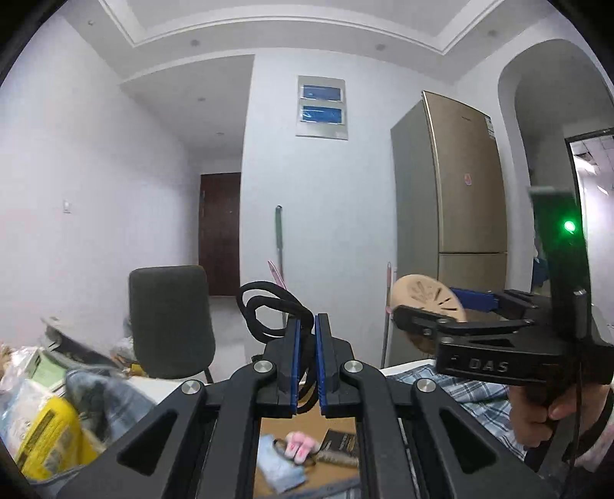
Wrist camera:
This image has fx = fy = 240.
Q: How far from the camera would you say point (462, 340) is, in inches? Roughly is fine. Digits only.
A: 4
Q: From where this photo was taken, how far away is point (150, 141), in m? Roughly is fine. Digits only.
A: 1.94
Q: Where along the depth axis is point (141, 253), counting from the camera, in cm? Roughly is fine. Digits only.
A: 205
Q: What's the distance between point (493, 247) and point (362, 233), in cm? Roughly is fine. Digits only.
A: 78
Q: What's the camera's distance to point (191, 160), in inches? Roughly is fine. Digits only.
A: 127
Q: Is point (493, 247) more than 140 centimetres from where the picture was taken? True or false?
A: False
